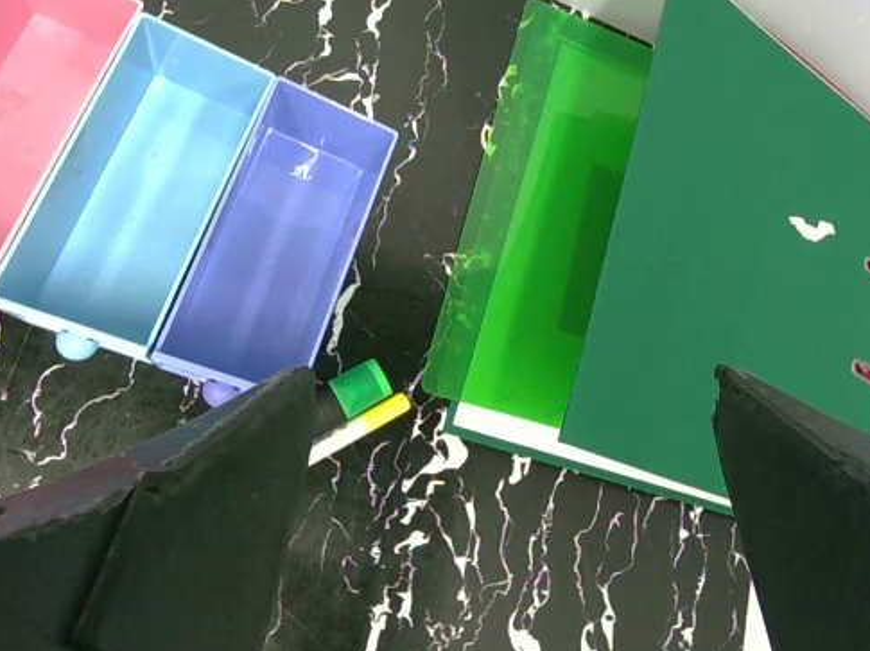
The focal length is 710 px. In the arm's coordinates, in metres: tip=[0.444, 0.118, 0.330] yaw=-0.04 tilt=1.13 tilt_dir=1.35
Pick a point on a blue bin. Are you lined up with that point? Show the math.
Blue bin: at (92, 268)
Spot straight below the gripper: (326, 432)
Gap right in the picture ≈ -0.137 m
Gap up in the picture ≈ 0.090 m
Picture right, in the arm's axes = (cos(yaw), sin(yaw)) = (cos(-0.04), sin(-0.04)) = (0.999, -0.040)
Picture up, in the arm's axes = (-sin(yaw), cos(yaw)) = (0.040, 0.999)
Move = gap right × picture right + gap up × picture up = -0.137 × (0.999, -0.040) + 0.090 × (0.040, 0.999) = (-0.133, 0.095) m
Goal = tip + move = (0.444, 0.118) + (-0.133, 0.095) = (0.311, 0.213) m
Length of the move = √((-0.133)² + 0.095²) = 0.163 m
Lined up (within 0.02 m)? 0.163 ≥ 0.02, so no
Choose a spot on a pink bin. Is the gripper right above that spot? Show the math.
Pink bin: at (29, 33)
Spot straight below the gripper: (326, 432)
Gap right in the picture ≈ -0.184 m
Gap up in the picture ≈ 0.226 m
Picture right, in the arm's axes = (cos(yaw), sin(yaw)) = (cos(-0.04), sin(-0.04)) = (0.999, -0.040)
Picture up, in the arm's axes = (-sin(yaw), cos(yaw)) = (0.040, 0.999)
Move = gap right × picture right + gap up × picture up = -0.184 × (0.999, -0.040) + 0.226 × (0.040, 0.999) = (-0.175, 0.233) m
Goal = tip + move = (0.444, 0.118) + (-0.175, 0.233) = (0.269, 0.351) m
Length of the move = √((-0.175)² + 0.233²) = 0.291 m
Lined up (within 0.02 m)? 0.291 ≥ 0.02, so no
